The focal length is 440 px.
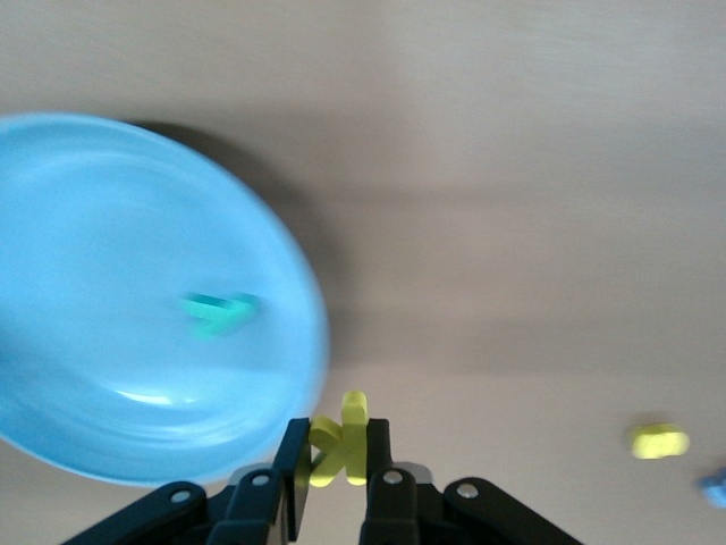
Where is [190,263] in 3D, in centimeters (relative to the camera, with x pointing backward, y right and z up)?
(-21.5, -8.7, 0.7)

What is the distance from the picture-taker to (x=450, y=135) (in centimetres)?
19.5

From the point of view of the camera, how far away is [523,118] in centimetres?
19.2

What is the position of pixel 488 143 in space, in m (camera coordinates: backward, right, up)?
(-0.196, 0.055, 0.060)

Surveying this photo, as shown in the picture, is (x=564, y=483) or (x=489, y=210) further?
(x=564, y=483)

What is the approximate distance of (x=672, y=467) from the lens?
26.9 cm

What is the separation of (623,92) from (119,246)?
24.1cm

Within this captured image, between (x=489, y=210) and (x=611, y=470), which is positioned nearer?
(x=489, y=210)

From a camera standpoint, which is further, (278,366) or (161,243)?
(278,366)

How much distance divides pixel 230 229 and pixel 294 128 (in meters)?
0.055

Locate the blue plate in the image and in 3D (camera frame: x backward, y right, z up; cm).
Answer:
[103,376], at (-24.2, -14.6, -5.5)

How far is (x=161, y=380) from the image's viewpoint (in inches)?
9.55

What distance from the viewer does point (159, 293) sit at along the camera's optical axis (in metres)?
0.222

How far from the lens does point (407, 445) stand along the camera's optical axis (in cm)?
26.5

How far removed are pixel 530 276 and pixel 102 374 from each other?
23.6cm

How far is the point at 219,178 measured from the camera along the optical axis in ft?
0.604

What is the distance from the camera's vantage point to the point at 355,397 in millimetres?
147

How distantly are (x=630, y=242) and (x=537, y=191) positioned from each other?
55 mm
